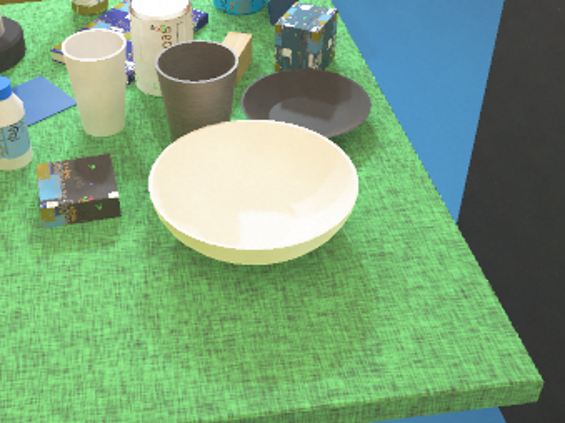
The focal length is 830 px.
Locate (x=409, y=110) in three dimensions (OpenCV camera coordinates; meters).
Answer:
(0.346, -0.281, 2.336)

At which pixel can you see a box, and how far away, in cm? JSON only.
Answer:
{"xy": [77, 190], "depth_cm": 81.2}

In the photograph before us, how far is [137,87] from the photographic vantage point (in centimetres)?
100.4

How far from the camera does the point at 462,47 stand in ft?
8.558

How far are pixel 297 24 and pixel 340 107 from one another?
11.7 cm

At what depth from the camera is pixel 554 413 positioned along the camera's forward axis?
4.524 ft

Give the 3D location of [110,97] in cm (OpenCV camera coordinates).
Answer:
(-18.9, -12.7, 89.5)

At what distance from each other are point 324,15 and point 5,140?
1.358 feet

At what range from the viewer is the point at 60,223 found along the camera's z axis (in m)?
0.809

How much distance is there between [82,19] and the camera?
3.762 feet

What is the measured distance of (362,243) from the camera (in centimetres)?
80.7

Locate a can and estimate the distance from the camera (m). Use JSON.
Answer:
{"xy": [155, 32], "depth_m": 0.932}

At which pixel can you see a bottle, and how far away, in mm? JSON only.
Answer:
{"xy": [4, 125], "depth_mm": 840}

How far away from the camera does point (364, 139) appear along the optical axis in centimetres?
93.8

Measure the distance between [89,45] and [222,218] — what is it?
0.874 ft

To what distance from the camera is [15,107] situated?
0.843m
